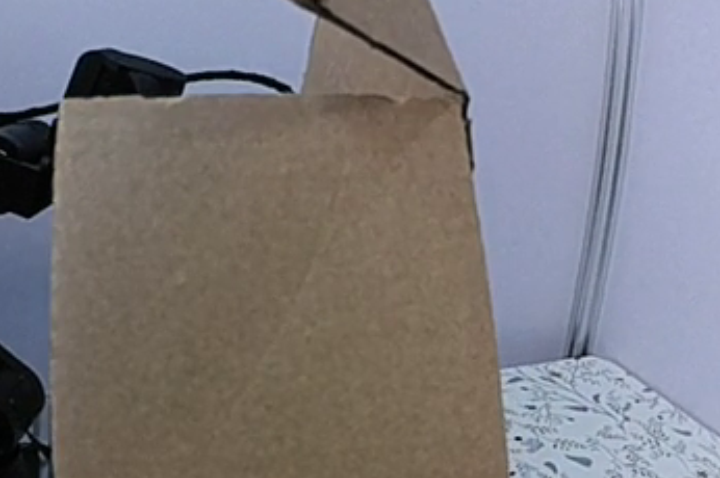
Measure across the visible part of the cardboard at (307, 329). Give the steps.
True span ≈ 5.7 cm
Endpoints: (54, 348), (490, 317)
Span in pixels = sqrt((490 - 54)^2 + (348 - 317)^2) = 437 px
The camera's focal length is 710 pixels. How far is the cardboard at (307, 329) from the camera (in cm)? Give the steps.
Distance = focal length * true span / span in pixels = 710 * 5.7 / 437 = 9.3 cm
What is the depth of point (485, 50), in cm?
79.1
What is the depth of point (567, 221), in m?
0.926
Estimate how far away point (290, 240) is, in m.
0.092
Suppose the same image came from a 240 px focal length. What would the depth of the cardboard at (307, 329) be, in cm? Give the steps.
Distance = focal length * true span / span in pixels = 240 * 5.7 / 437 = 3.1 cm
